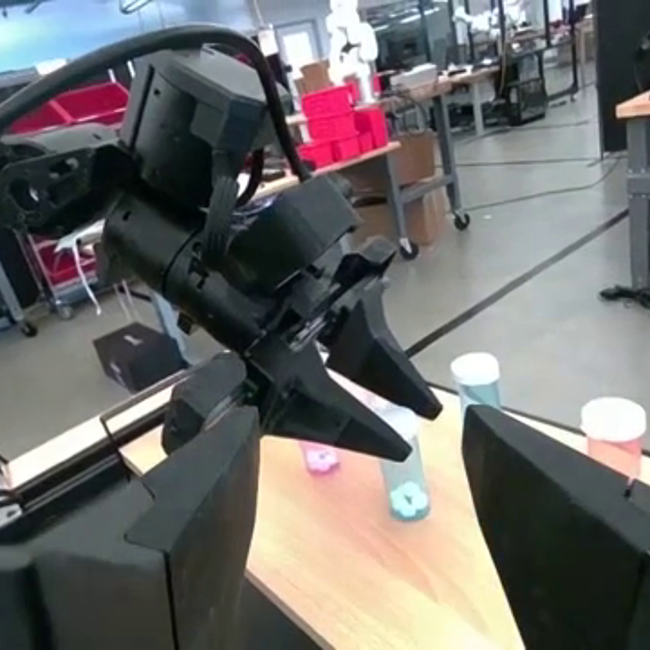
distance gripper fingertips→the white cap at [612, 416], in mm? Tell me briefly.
roughly 205 millimeters
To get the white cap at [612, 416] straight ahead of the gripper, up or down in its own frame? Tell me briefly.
You'd move down.
